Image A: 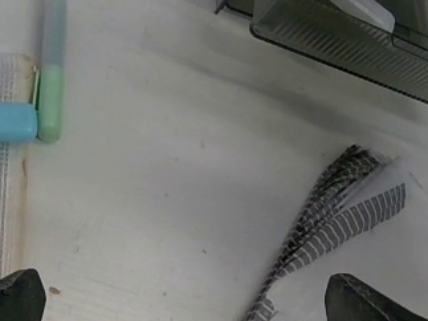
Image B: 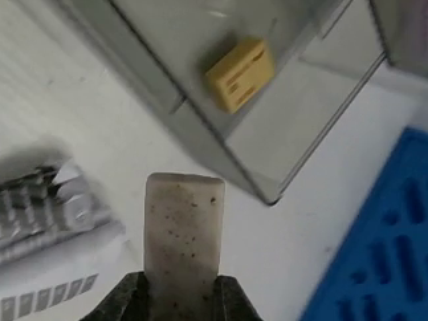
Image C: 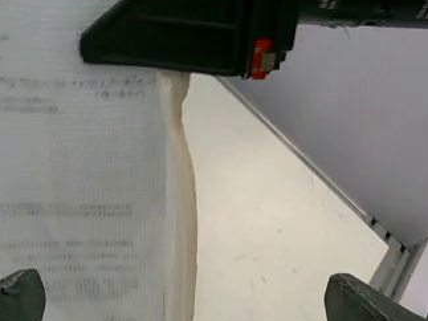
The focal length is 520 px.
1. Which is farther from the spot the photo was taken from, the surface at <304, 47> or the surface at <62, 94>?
the surface at <304, 47>
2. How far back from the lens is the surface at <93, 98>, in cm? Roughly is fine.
about 27 cm
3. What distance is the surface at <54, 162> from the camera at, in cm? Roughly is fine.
about 28 cm
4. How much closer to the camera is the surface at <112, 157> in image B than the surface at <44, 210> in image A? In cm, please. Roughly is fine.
7 cm
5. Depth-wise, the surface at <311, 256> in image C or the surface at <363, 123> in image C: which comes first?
the surface at <311, 256> in image C
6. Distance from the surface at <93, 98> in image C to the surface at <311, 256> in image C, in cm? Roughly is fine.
about 44 cm
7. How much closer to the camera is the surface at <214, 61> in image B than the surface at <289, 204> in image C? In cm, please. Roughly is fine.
41 cm
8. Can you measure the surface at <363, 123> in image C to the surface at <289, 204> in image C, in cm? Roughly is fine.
about 18 cm
